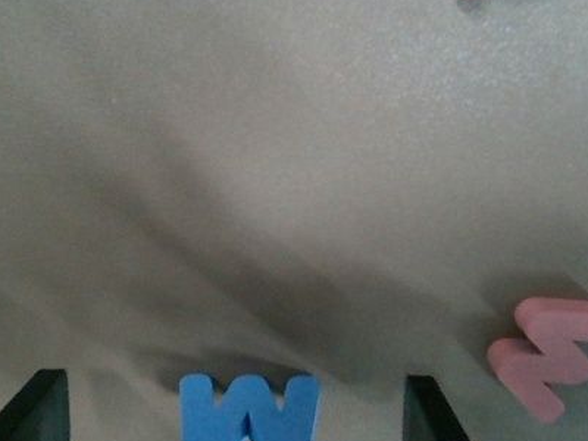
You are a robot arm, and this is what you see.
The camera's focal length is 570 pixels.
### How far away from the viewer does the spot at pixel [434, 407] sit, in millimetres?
Close to 134 mm.

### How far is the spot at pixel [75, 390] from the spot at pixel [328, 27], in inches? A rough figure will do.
Somewhere around 5 in.

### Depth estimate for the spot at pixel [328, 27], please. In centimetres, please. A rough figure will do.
It's roughly 13 cm from the lens.

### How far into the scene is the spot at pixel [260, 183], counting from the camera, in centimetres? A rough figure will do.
Roughly 14 cm.

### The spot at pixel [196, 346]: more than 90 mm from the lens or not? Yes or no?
Yes

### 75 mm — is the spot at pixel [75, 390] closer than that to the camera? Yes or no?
No

